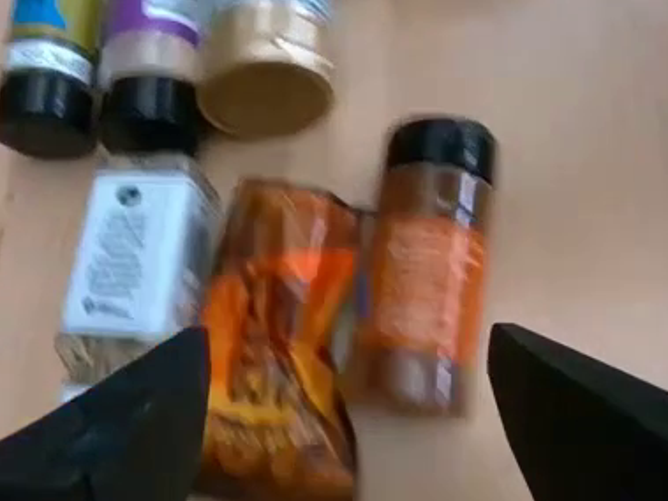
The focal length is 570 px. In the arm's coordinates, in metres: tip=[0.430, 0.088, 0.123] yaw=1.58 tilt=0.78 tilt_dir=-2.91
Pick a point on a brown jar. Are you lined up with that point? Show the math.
Brown jar: pixel (411, 369)
Going straight down, the gripper lands at: (389, 422)
Offset right in the image ≈ 0.010 m
Offset up in the image ≈ 0.012 m
Image right, in the arm's axes = (cos(yaw), sin(yaw)) = (cos(1.58), sin(1.58)) = (-0.009, 1.000)
Image up, in the arm's axes = (-sin(yaw), cos(yaw)) = (-1.000, -0.009)
Move = offset right × image right + offset up × image up = 0.010 × (-0.009, 1.000) + 0.012 × (-1.000, -0.009) = (-0.012, 0.010) m
New position = tip + move = (0.430, 0.088) + (-0.012, 0.010) = (0.418, 0.098) m
Distance to move = √((-0.012)² + 0.010²) = 0.016 m
Lined up (within 0.02 m)? 0.016 < 0.02, so yes
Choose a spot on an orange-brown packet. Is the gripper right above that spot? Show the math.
Orange-brown packet: pixel (279, 447)
Going straight down, the gripper lands at: (389, 422)
Offset right in the image ≈ -0.039 m
Offset up in the image ≈ -0.011 m
Image right, in the arm's axes = (cos(yaw), sin(yaw)) = (cos(1.58), sin(1.58)) = (-0.009, 1.000)
Image up, in the arm's axes = (-sin(yaw), cos(yaw)) = (-1.000, -0.009)
Move = offset right × image right + offset up × image up = -0.039 × (-0.009, 1.000) + (-0.011) × (-1.000, -0.009) = (0.011, -0.039) m
New position = tip + move = (0.430, 0.088) + (0.011, -0.039) = (0.441, 0.049) m
Distance to move = √(0.011² + (-0.039)²) = 0.041 m
Lined up (within 0.02 m)? 0.041 ≥ 0.02, so no
